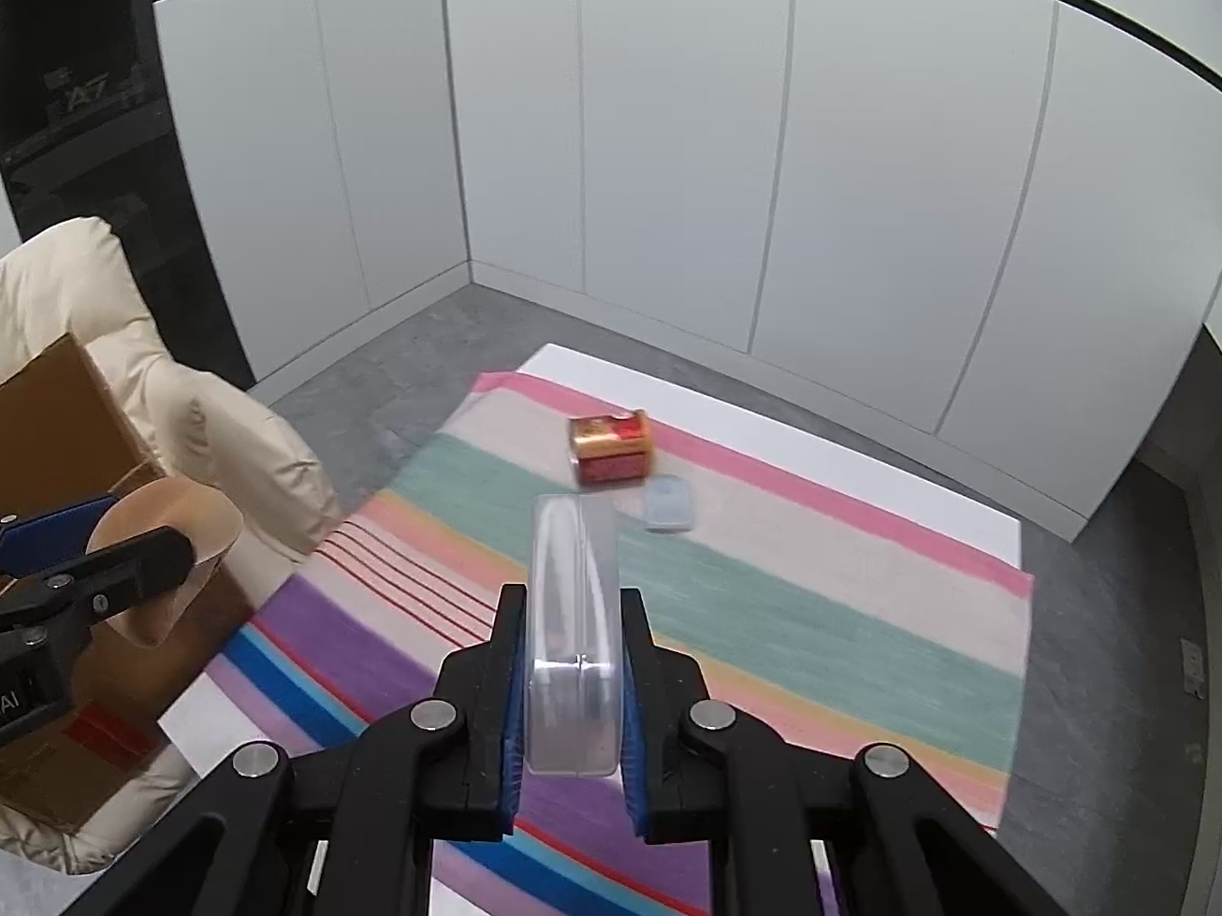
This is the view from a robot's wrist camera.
measured depth of the cardboard box at (67, 429): 410 mm
grip width for the red-and-gold can at (607, 446): 64 mm
the striped cloth at (847, 624) or the red-and-gold can at (607, 446) in front: the striped cloth
